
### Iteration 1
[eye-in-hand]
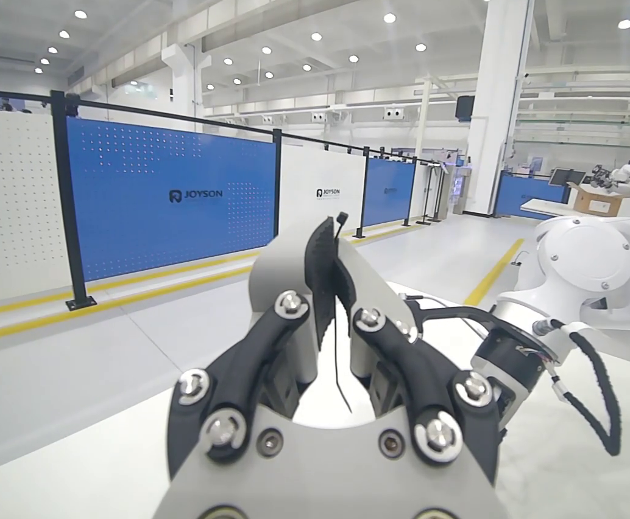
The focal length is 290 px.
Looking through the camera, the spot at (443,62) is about 15.6 feet away.
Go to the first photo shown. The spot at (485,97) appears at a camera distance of 12.7 feet.

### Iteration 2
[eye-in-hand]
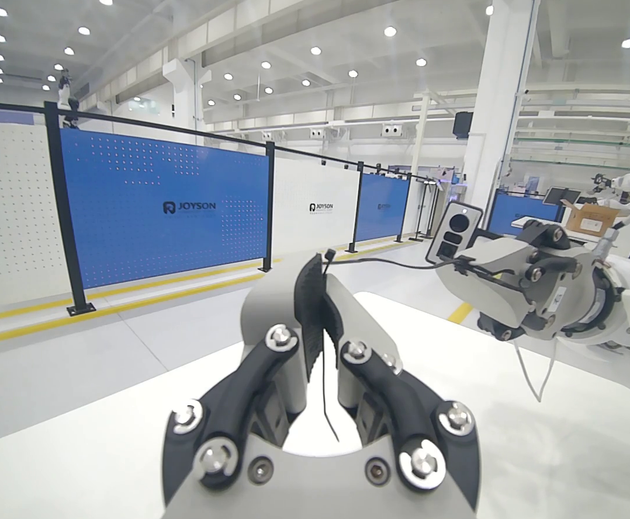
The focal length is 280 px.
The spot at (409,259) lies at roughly 11.4 feet from the camera.
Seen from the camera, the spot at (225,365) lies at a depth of 1.4 feet.

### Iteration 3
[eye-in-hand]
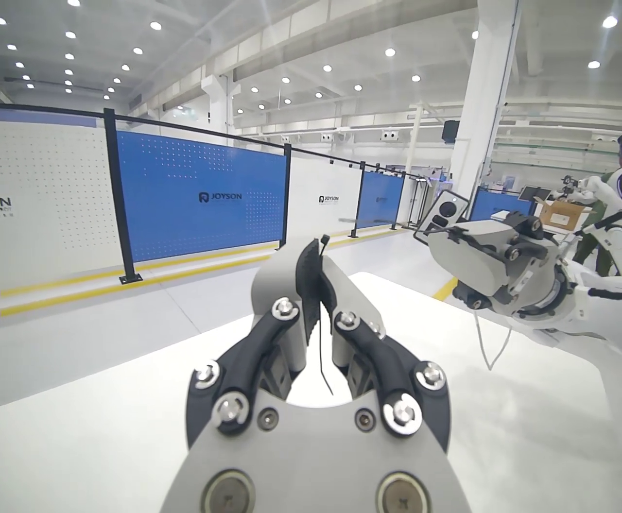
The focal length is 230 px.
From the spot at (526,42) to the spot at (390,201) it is 12.3 feet.
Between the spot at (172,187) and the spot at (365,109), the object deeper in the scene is the spot at (365,109).
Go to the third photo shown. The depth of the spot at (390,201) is 12.8 feet.
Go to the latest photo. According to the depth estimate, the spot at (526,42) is 11.6 feet from the camera.
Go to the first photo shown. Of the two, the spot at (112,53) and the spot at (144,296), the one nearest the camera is the spot at (144,296).
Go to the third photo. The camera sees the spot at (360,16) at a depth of 12.7 feet.
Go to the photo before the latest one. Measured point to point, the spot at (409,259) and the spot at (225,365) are 10.8 feet apart.
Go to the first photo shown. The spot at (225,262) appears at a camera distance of 8.2 feet.
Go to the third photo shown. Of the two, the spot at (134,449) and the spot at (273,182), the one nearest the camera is the spot at (134,449).
